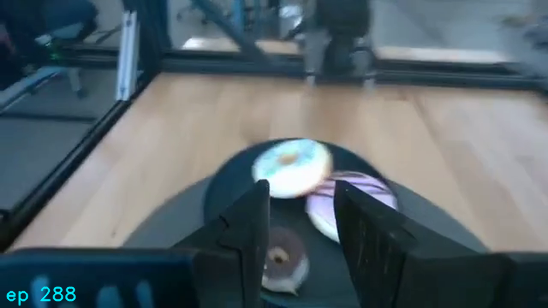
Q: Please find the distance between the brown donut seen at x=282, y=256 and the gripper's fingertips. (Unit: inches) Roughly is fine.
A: 6
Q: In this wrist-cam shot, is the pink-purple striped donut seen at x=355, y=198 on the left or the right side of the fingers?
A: right
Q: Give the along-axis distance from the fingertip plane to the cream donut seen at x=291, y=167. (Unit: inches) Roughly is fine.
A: 6
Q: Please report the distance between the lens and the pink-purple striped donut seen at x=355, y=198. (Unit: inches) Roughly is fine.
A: 4
